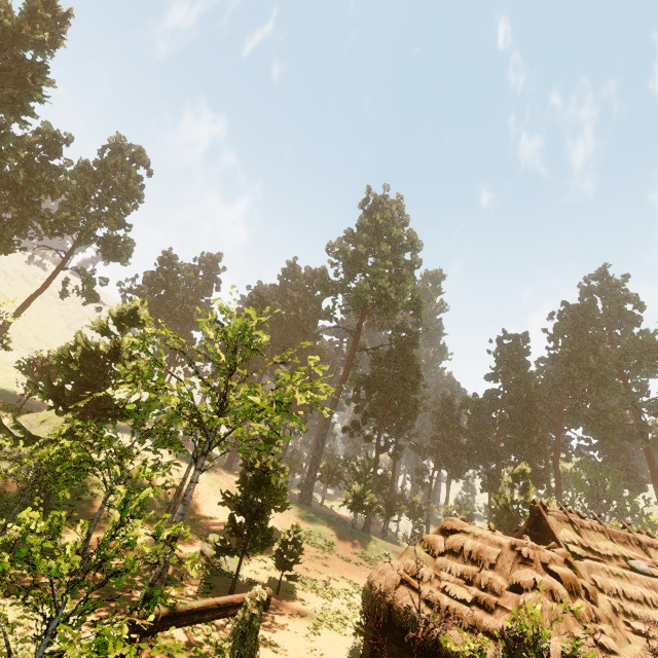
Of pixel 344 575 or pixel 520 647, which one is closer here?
pixel 520 647

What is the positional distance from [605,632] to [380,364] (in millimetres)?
43789

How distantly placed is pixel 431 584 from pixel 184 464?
32058 mm

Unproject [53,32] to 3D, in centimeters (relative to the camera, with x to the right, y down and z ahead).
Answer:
(-2478, -2672, 2964)

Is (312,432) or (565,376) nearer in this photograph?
(565,376)

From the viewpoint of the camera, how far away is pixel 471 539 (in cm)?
1145

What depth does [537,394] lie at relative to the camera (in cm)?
5388

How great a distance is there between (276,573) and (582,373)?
53549 millimetres

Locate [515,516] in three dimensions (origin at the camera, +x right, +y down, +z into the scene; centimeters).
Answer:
(1702, 1711, 3000)

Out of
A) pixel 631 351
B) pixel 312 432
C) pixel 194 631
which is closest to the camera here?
pixel 194 631

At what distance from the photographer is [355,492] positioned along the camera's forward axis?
36656 millimetres

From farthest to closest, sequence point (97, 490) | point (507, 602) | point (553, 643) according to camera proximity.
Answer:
1. point (97, 490)
2. point (507, 602)
3. point (553, 643)

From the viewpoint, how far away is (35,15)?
2772 cm

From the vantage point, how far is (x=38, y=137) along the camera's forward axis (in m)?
31.7

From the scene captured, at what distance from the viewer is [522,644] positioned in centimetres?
816

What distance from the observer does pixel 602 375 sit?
1969 inches

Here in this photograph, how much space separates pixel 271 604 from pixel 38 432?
65.7 ft

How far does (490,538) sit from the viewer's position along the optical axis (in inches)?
440

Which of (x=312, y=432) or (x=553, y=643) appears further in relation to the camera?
(x=312, y=432)

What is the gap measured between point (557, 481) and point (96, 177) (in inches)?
2841

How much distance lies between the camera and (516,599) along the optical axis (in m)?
9.32

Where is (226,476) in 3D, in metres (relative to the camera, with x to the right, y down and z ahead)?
(-12.52, 18.05, 40.25)

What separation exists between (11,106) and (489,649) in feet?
142
